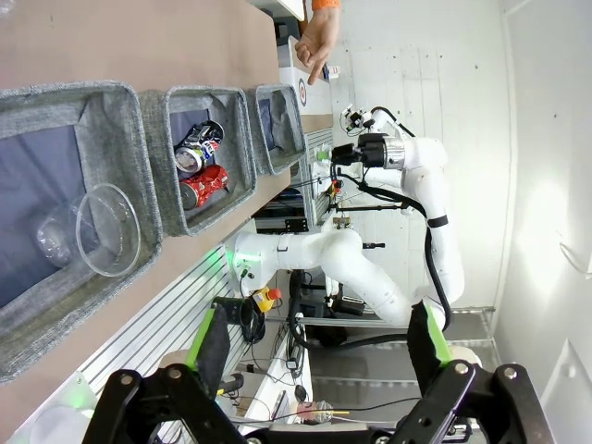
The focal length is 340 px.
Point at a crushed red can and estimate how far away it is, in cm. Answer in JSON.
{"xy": [198, 189], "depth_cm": 54.2}
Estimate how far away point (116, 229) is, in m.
0.399
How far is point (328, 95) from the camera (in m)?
2.862
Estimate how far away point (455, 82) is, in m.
3.247
